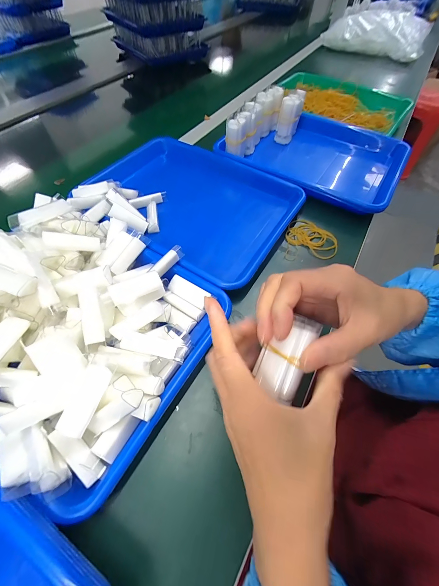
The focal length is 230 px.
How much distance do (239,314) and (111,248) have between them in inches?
7.35

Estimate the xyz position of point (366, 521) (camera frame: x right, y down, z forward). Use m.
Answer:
(0.126, 0.195, 0.199)

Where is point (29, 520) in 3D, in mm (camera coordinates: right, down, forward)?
(-139, 167, 172)

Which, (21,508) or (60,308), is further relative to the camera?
(60,308)

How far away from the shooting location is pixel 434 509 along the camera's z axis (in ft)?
0.52

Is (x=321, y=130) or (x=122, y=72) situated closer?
(x=321, y=130)

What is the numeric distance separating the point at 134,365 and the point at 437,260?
64.51 inches

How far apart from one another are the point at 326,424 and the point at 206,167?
18.13 inches

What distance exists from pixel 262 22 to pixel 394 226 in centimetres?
141.2

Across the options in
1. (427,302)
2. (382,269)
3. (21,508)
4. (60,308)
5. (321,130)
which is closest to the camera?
(21,508)

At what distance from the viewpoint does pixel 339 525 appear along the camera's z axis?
9.23 inches

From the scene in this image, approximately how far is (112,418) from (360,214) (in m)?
0.44

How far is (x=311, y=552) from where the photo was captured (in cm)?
13.7

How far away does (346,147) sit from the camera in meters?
0.51

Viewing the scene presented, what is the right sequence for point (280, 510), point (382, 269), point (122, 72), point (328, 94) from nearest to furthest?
point (280, 510) → point (328, 94) → point (122, 72) → point (382, 269)

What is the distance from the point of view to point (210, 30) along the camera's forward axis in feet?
4.31

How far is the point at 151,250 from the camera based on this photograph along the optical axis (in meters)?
0.32

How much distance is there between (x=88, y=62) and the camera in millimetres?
980

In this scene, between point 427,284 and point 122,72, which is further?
point 122,72

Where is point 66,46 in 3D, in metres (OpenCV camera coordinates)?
(-0.607, -0.978, 0.928)

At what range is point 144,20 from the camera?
655 millimetres

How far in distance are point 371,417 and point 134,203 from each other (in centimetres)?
47.6

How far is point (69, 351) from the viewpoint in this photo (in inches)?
8.62
